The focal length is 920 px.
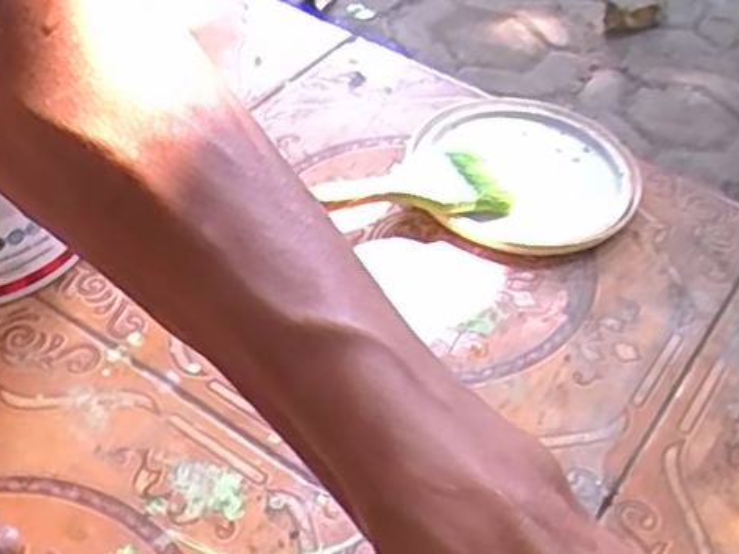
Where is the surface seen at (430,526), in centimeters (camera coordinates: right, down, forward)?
(1.2, 4.9, 18.1)

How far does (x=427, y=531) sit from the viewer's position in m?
0.181

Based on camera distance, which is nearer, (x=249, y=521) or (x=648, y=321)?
(x=249, y=521)

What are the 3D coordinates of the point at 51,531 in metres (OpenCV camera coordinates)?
(-0.173, 0.138, 0.501)

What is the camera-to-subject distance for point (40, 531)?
0.501 meters

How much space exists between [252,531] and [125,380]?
5.23 inches

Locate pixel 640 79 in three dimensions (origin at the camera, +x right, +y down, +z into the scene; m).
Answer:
(0.266, -0.194, 0.906)

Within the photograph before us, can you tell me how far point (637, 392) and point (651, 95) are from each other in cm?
39.7

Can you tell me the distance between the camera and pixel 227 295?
0.692 feet

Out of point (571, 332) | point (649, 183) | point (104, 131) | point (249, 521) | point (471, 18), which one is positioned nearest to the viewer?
point (104, 131)

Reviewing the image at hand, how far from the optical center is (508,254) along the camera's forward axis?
67.2 centimetres

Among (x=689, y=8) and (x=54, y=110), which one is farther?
(x=689, y=8)

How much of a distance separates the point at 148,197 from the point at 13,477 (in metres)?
0.351

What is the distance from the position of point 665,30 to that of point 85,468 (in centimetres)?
73.6

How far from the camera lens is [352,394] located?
0.195 metres

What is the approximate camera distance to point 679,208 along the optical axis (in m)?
0.724

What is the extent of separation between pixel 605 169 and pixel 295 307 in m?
0.588

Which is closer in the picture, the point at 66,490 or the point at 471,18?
the point at 66,490

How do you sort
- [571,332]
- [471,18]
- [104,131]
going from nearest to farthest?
[104,131]
[571,332]
[471,18]

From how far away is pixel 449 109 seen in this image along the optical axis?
0.798 metres

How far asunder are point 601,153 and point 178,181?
0.596m

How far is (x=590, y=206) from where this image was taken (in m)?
0.707

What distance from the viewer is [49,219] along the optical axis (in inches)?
10.16
